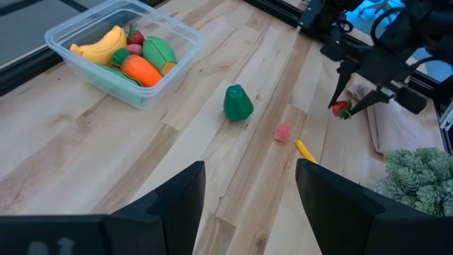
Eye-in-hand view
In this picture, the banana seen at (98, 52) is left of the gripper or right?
left
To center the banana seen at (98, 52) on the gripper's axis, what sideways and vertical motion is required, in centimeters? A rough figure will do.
21 to the left, then 5 up
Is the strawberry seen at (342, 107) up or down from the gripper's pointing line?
down
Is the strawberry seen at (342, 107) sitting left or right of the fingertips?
right
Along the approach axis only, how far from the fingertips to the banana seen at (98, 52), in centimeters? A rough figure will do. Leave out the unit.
27
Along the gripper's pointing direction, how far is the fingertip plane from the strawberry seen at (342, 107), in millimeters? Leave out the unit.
325
